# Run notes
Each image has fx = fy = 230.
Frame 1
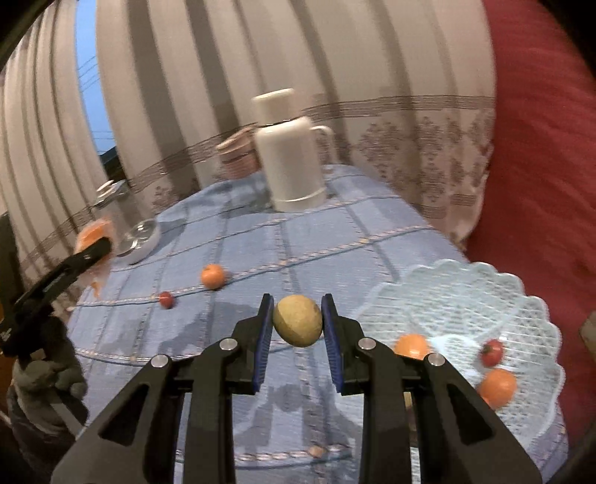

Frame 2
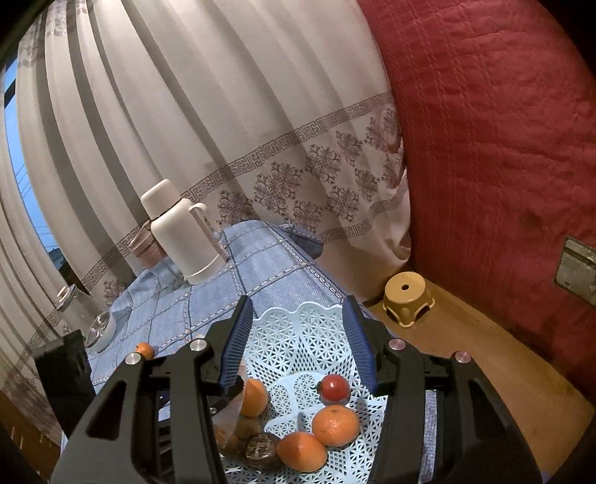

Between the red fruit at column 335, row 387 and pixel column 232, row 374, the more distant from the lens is the red fruit at column 335, row 387.
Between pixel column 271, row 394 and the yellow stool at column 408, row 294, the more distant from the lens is the yellow stool at column 408, row 294.
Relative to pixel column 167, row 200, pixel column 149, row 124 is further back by 7.0cm.
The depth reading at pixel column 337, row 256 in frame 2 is 92.8cm.
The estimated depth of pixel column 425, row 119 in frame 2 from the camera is 68.9cm.
